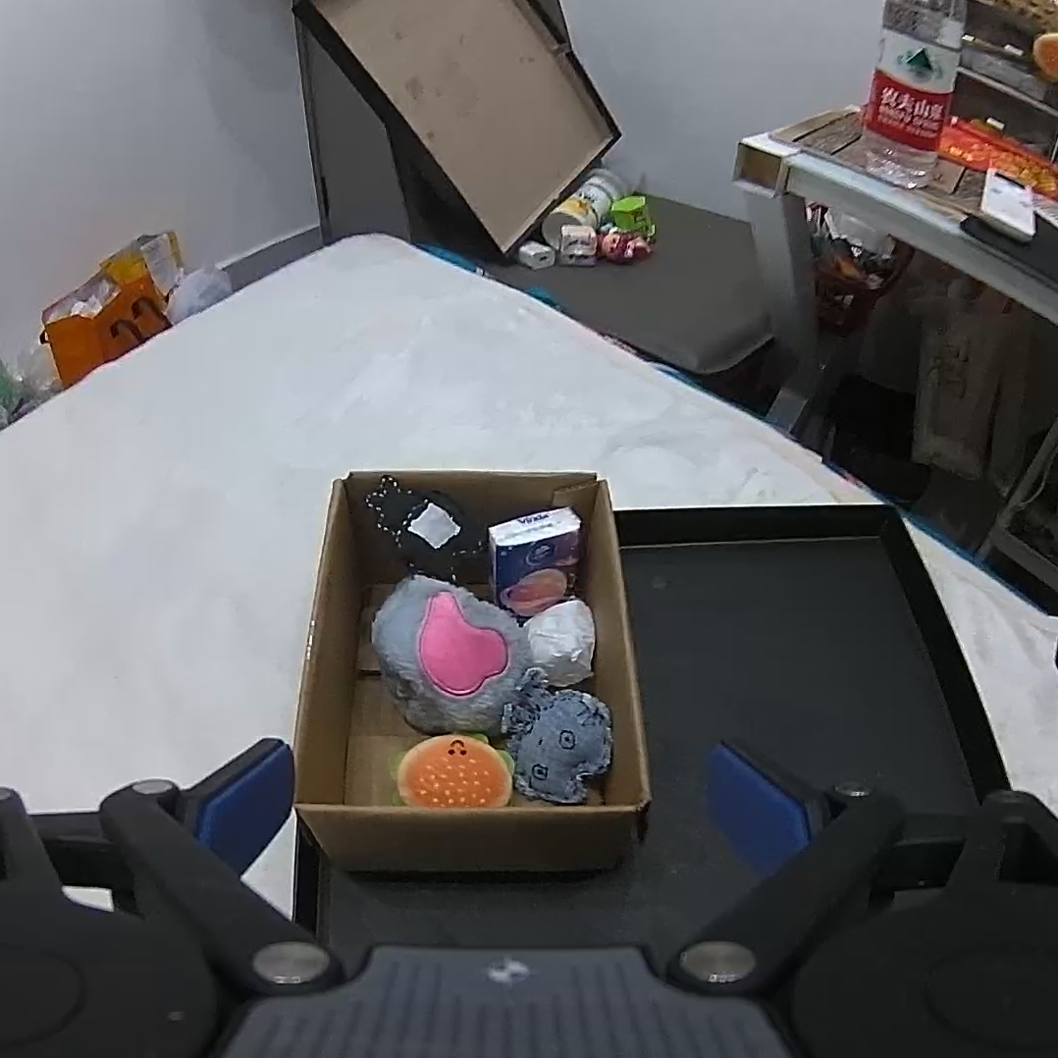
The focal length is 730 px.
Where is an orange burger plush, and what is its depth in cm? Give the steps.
Pixel: (453, 771)
Opposite edges: (396, 772), (509, 772)
Apparent size = 509 - 396 = 113 px
True size: about 5.7 cm
Distance = focal length * true size / apparent size = 730 * 5.7 / 113 = 36.8 cm
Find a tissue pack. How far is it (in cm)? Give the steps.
Pixel: (537, 558)
Opposite edges: (533, 512), (541, 610)
Apparent size = sqrt((541 - 533)^2 + (610 - 512)^2) = 98 px
True size: about 5.9 cm
Distance = focal length * true size / apparent size = 730 * 5.9 / 98 = 43.9 cm
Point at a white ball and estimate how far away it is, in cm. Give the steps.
Pixel: (561, 644)
Opposite edges: (549, 607), (582, 681)
Apparent size = sqrt((582 - 549)^2 + (681 - 607)^2) = 81 px
True size: about 4.5 cm
Distance = focal length * true size / apparent size = 730 * 4.5 / 81 = 40.6 cm
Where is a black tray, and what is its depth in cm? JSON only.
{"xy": [810, 627], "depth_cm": 45.6}
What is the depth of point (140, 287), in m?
1.260
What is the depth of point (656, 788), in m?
0.389
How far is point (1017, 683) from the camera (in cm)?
41.1
